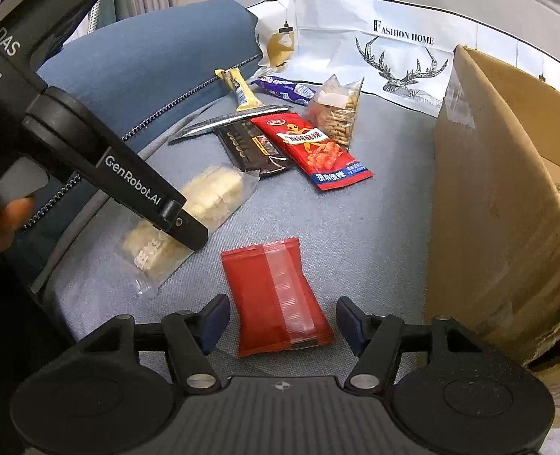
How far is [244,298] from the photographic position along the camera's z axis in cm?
14.6

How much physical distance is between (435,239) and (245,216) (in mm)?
152

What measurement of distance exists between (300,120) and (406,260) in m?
0.204

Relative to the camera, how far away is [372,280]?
0.590 ft

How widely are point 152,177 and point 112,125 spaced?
19.8 centimetres

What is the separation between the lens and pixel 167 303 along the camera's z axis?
178 millimetres

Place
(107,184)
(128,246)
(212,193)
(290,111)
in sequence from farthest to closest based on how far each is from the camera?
(290,111) → (212,193) → (128,246) → (107,184)

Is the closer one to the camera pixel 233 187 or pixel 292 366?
pixel 292 366

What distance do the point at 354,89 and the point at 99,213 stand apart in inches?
11.54

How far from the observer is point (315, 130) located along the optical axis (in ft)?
0.959

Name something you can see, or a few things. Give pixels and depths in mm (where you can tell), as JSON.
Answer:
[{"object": "cardboard box", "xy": [486, 209], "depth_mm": 100}, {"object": "clear cracker pack", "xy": [217, 193]}, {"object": "red packet", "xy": [277, 303], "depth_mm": 143}, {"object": "grey-blue sofa cushion", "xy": [379, 224], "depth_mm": 208}]

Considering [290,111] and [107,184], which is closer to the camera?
[107,184]

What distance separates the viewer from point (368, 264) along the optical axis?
7.38 inches

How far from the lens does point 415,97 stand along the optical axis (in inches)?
14.87

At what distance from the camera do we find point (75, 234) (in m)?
0.219

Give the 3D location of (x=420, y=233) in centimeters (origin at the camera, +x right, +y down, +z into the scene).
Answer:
(11.2, 0.4, 20.3)

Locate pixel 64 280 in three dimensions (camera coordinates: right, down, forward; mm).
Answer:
(-194, 46, 190)

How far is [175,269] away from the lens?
0.643 feet
